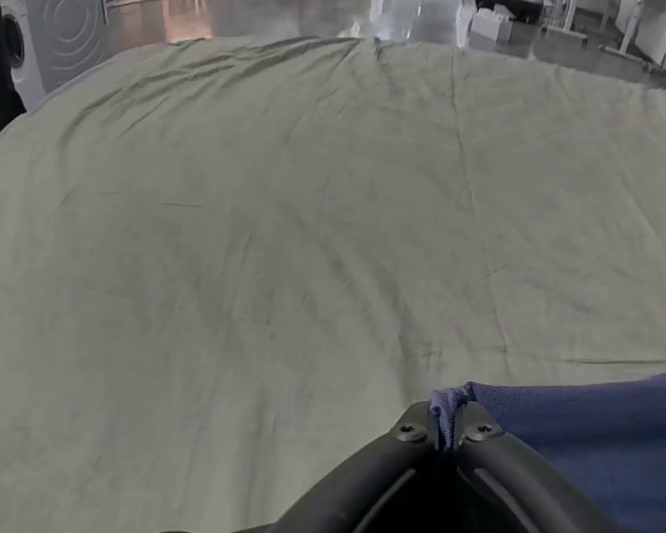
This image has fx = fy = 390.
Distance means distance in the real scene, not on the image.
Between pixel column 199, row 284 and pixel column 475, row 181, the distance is 299 millimeters.
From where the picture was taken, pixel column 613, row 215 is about 350 millimeters away.
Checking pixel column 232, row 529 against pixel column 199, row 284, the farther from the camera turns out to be pixel column 199, row 284.
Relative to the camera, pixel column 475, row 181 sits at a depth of 399 millimeters.
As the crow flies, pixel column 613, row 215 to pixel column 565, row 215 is 66 millimeters.
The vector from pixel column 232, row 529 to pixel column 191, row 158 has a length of 401 millimeters.
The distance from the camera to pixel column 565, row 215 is 355 millimeters.
